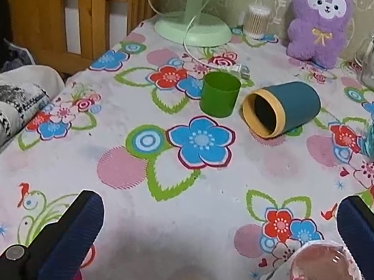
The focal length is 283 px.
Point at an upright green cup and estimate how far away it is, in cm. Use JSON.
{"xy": [219, 94], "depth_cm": 37.2}
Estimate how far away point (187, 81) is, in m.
0.45
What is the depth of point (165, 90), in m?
0.42
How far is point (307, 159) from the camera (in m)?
0.36
